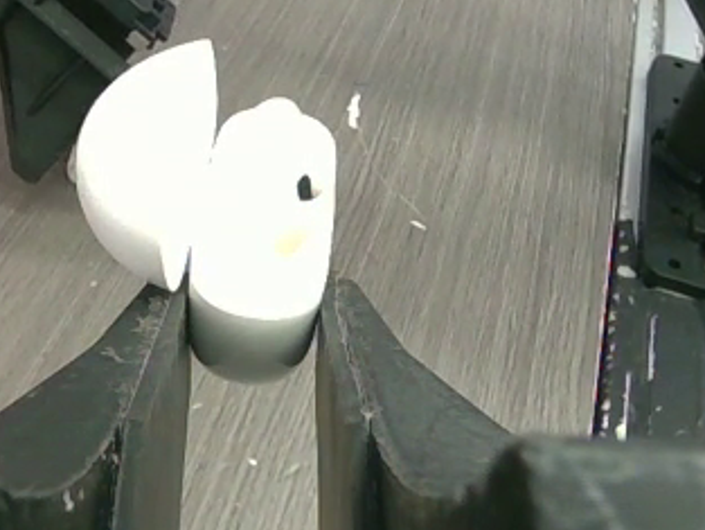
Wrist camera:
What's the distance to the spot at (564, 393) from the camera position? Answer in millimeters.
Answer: I'd say 403 mm.
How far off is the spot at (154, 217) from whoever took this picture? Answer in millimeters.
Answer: 121 mm from the camera.
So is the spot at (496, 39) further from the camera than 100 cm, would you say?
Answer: no
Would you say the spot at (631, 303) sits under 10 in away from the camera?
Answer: no
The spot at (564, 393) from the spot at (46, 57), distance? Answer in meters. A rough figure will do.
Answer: It's about 0.27 m.
